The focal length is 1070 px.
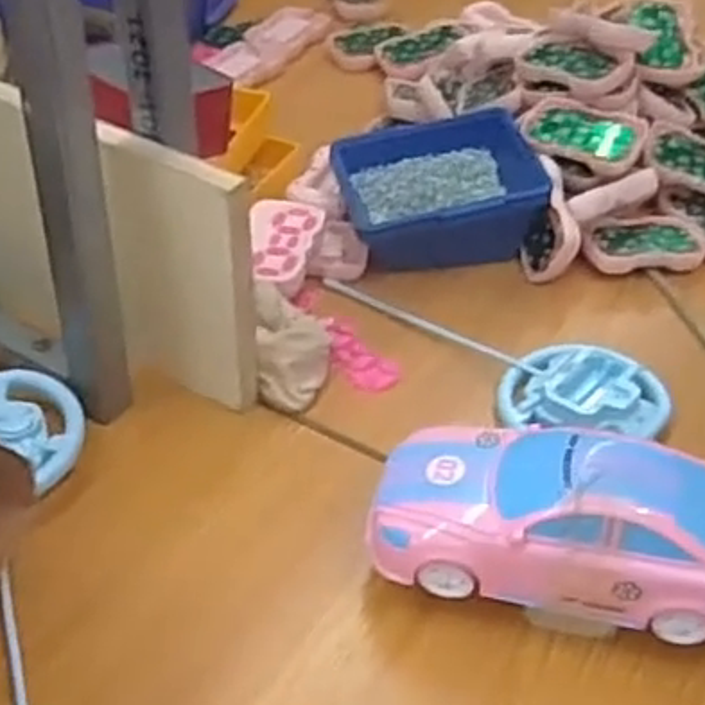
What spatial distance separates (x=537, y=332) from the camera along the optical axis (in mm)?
715

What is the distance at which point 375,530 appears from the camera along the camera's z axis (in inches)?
20.69

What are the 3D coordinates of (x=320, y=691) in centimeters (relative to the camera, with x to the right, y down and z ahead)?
(-1.5, 16.2, 51.7)

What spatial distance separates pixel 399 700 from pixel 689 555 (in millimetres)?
153

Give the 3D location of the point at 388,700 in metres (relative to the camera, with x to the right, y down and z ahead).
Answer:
(0.017, 0.165, 0.513)

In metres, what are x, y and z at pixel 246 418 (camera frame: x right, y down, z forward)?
(-0.062, 0.039, 0.644)

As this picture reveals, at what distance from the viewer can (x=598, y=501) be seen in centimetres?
48.6

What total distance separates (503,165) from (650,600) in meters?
0.396

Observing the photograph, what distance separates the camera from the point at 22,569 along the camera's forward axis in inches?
21.85

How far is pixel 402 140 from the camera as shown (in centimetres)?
80.4

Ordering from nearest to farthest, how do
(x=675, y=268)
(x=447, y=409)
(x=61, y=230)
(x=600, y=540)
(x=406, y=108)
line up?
(x=600, y=540) < (x=61, y=230) < (x=447, y=409) < (x=675, y=268) < (x=406, y=108)

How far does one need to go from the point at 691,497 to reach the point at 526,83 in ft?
1.390

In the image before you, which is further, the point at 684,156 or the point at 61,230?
the point at 684,156

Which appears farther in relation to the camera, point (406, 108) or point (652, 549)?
point (406, 108)

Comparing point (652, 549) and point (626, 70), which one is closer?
point (652, 549)

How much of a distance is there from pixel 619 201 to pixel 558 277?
7.2 cm

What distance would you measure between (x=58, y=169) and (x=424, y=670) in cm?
30.2

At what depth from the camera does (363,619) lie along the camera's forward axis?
1.792 ft

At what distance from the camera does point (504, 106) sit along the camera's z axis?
810mm

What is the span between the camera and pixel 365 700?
0.513 metres

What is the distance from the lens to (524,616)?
0.545 m

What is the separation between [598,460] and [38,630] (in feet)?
0.917

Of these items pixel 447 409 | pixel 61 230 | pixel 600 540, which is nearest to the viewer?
pixel 600 540
